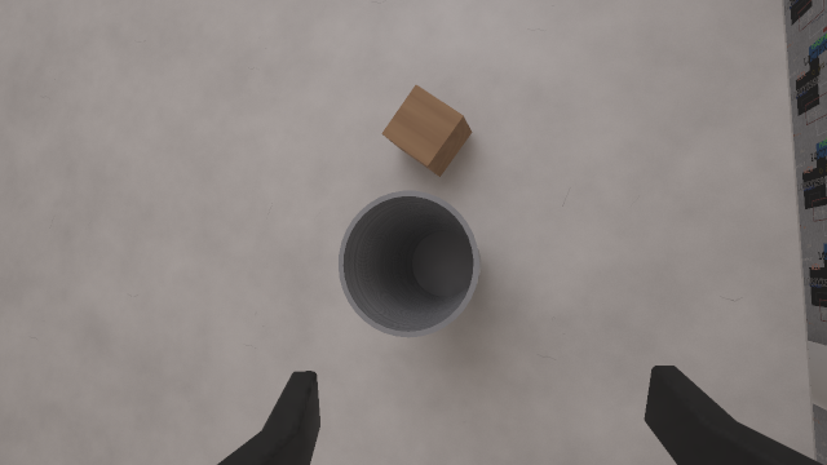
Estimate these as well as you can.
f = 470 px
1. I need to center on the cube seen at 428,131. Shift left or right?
left
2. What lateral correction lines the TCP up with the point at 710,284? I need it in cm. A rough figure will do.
right by 17 centimetres
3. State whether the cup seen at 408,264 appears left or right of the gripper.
left
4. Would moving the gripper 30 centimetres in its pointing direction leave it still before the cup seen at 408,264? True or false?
false
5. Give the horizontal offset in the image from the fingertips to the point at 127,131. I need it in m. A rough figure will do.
left by 0.28 metres
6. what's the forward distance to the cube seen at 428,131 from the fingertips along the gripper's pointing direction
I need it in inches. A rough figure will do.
8 inches
